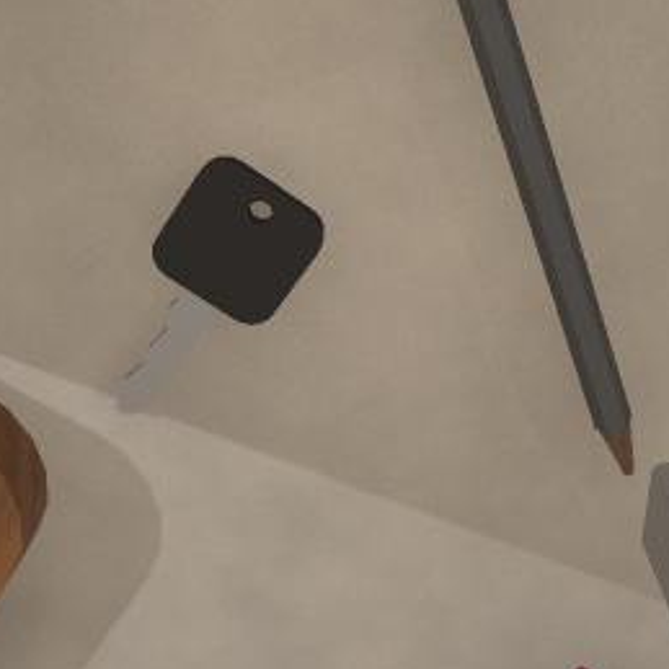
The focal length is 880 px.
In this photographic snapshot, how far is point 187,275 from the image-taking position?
0.503 ft

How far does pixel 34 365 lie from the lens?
0.544 feet

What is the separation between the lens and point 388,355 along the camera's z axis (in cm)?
16.1

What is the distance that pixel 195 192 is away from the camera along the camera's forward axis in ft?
0.483

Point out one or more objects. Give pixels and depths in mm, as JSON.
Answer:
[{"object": "pencil", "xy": [530, 153], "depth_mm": 138}, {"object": "key", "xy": [223, 264], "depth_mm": 152}]
